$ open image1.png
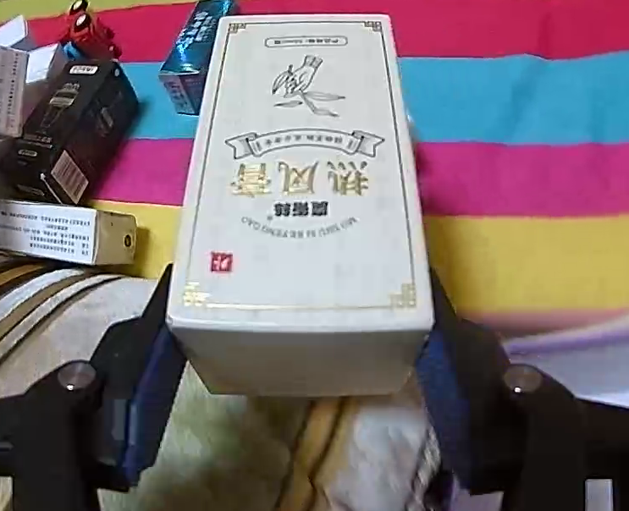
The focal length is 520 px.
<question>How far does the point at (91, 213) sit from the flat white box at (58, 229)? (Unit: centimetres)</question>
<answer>1.9 centimetres</answer>
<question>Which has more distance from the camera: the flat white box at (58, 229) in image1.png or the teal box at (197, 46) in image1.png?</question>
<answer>the teal box</answer>
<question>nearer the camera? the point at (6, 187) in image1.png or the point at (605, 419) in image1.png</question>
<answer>the point at (605, 419) in image1.png</answer>
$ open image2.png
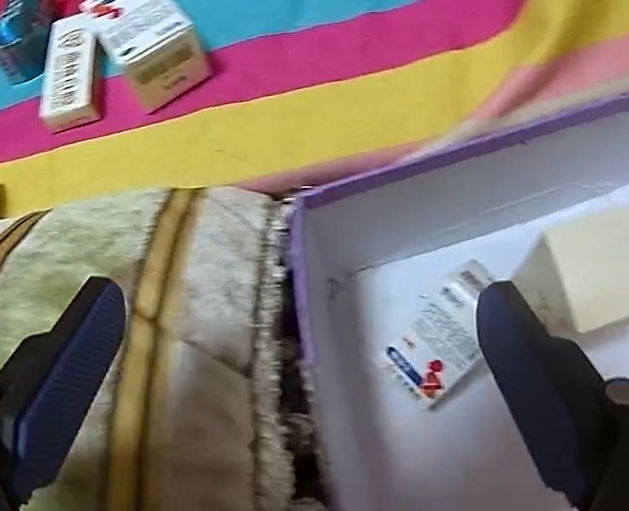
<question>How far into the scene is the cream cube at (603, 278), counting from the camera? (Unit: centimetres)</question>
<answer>20.6 centimetres</answer>
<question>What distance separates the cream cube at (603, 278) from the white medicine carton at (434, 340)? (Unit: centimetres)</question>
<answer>8.5 centimetres</answer>
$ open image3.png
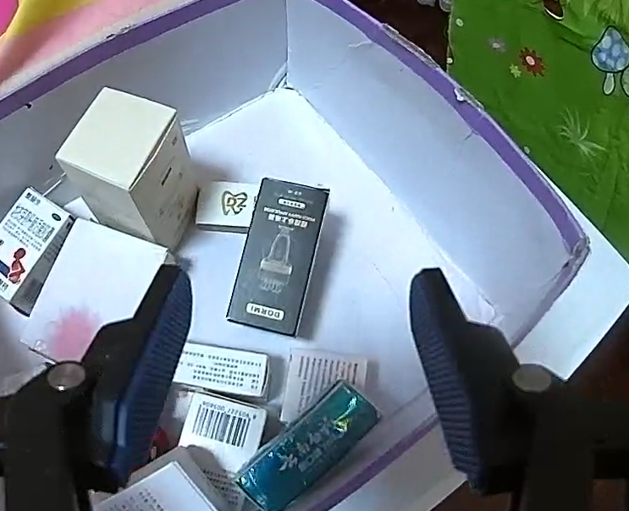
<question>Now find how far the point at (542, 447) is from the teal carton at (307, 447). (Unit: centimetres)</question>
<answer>17.0 centimetres</answer>
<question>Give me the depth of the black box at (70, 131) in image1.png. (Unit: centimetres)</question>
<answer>23.5 centimetres</answer>
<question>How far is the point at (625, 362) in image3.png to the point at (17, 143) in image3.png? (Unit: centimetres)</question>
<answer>85.6 centimetres</answer>
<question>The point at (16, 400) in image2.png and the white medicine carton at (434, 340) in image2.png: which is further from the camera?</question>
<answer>the white medicine carton at (434, 340) in image2.png</answer>
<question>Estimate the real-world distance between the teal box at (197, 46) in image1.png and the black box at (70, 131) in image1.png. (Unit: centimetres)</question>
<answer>8.3 centimetres</answer>
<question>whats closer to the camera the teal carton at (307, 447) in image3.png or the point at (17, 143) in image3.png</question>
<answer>the teal carton at (307, 447) in image3.png</answer>
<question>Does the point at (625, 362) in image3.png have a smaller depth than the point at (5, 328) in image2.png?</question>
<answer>nope</answer>
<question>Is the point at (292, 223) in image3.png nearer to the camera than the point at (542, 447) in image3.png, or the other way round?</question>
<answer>the point at (542, 447) in image3.png</answer>
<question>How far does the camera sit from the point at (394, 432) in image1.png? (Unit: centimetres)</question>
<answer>16.3 centimetres</answer>
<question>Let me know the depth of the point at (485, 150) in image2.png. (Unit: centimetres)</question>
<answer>22.6 centimetres</answer>
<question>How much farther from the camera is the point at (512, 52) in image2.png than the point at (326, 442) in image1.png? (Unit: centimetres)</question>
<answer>7.2 centimetres</answer>
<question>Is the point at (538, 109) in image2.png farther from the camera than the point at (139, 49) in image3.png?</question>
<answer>nope</answer>
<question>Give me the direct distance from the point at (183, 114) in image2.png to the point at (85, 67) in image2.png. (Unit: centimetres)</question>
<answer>6.5 centimetres</answer>
